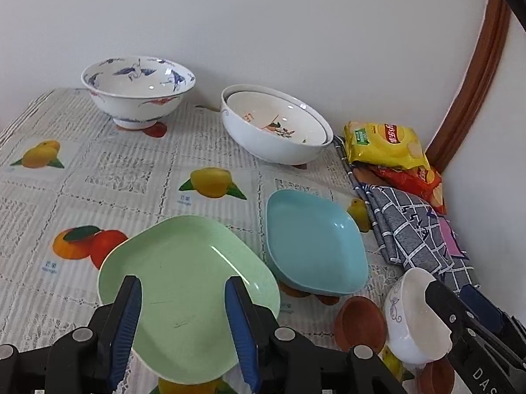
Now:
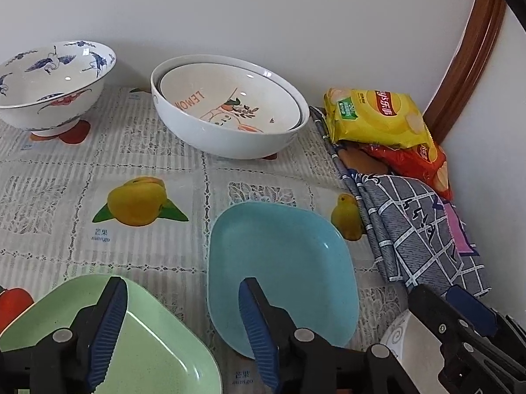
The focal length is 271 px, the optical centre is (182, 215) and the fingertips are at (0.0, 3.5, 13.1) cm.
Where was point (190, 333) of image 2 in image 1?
[261, 262]
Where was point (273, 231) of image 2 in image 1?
[305, 213]
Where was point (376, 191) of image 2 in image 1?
[380, 196]
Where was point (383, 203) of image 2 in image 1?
[385, 204]
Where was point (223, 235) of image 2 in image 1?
[272, 210]
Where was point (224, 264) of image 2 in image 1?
[272, 229]
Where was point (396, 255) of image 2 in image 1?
[395, 242]
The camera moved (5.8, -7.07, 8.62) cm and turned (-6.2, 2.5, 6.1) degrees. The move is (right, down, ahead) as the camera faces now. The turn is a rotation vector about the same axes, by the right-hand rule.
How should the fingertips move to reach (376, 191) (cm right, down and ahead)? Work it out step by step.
Match in image 1: (380, 196)
Lens distortion: too large to triangulate
Depth ≈ 25.8 cm
Right of the camera ≈ 22.7 cm
Down from the camera ≈ -2.9 cm
Offset = (right, down, depth) − fingertips = (22.7, -2.9, 25.8) − (0.0, 3.5, 13.1) = (22.7, -6.4, 12.7) cm
Between the fingers? no
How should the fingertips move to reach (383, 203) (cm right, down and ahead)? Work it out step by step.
Match in image 1: (385, 204)
Lens distortion: too large to triangulate
Depth ≈ 24.8 cm
Right of the camera ≈ 23.0 cm
Down from the camera ≈ -1.4 cm
Offset = (right, down, depth) − fingertips = (23.0, -1.4, 24.8) − (0.0, 3.5, 13.1) = (23.0, -4.9, 11.7) cm
Between the fingers? no
